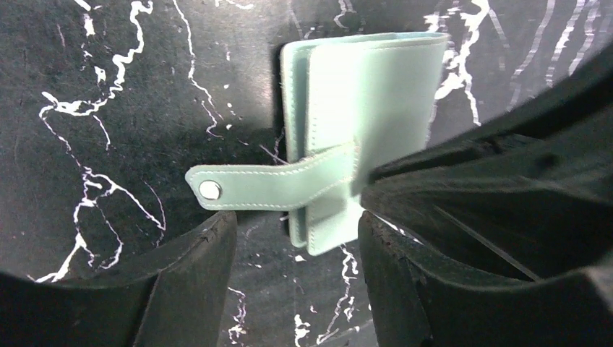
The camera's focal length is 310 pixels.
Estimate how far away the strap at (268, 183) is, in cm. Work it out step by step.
Physical size: about 7.3 cm
Opposite edges: (196, 195), (356, 170)
Size in pixels = sqrt((356 - 196)^2 + (195 - 170)^2) = 162 px
Distance from the camera = focal length * physical size / size in pixels = 310 * 7.3 / 162 = 14.0 cm
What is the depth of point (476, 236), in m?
0.11
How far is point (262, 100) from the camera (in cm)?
13.4
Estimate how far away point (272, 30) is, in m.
0.12
